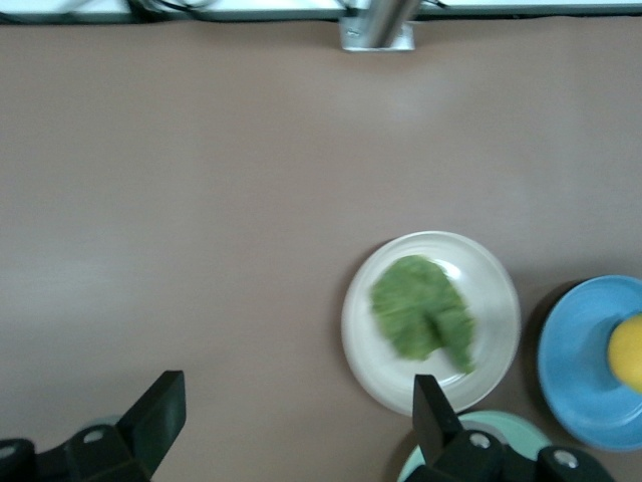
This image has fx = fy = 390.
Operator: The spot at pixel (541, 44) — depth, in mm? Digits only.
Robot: 497
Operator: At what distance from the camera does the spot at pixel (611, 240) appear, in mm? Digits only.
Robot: 486
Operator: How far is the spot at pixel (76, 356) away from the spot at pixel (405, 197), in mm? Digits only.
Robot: 387
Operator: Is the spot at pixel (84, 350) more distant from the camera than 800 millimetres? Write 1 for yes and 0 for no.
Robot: 0
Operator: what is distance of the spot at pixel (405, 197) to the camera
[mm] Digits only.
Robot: 452
